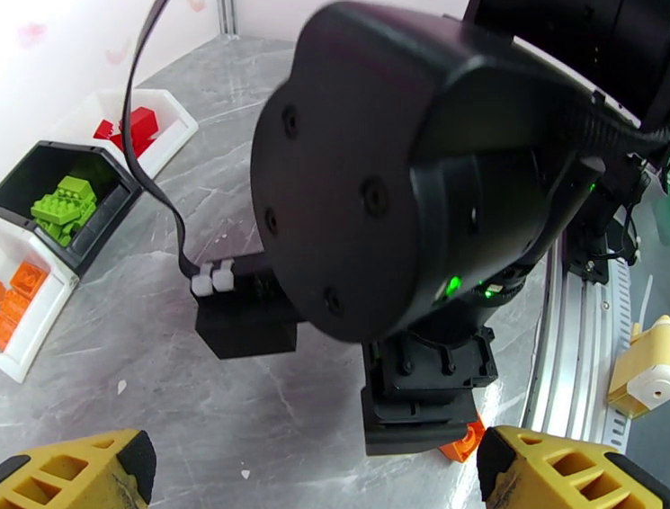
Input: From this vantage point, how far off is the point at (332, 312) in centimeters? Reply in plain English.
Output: The scene depth at the point at (332, 312) is 7.9 cm.
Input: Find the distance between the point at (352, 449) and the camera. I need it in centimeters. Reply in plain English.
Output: In this image, the depth of the point at (352, 449) is roughly 25.1 cm.
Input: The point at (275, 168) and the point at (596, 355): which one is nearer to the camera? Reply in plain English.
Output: Between the point at (275, 168) and the point at (596, 355), the one more in the foreground is the point at (275, 168).
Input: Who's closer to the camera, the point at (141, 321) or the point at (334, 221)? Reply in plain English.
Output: Between the point at (141, 321) and the point at (334, 221), the one that comes first in depth is the point at (334, 221).
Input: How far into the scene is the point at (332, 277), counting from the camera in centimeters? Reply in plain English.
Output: The estimated depth of the point at (332, 277) from the camera is 7.6 cm.
